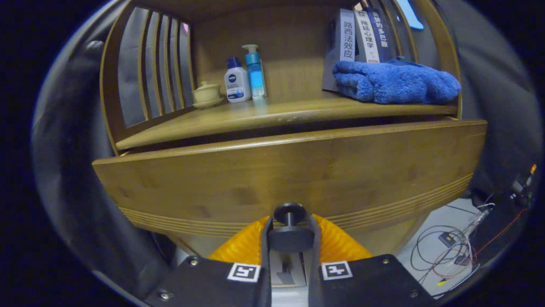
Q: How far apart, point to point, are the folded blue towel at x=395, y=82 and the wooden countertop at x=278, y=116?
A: 14.0 cm
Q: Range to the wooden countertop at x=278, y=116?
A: 16.8 cm
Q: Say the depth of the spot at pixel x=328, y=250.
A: 8.4 cm
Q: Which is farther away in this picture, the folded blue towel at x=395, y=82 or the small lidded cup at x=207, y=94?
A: the small lidded cup
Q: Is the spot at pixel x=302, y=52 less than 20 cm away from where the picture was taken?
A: no
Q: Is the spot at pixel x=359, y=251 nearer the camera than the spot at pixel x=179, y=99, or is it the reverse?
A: the spot at pixel x=359, y=251
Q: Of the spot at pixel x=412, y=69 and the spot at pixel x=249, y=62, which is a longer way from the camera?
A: the spot at pixel x=249, y=62
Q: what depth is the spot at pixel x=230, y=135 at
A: 18.0 cm
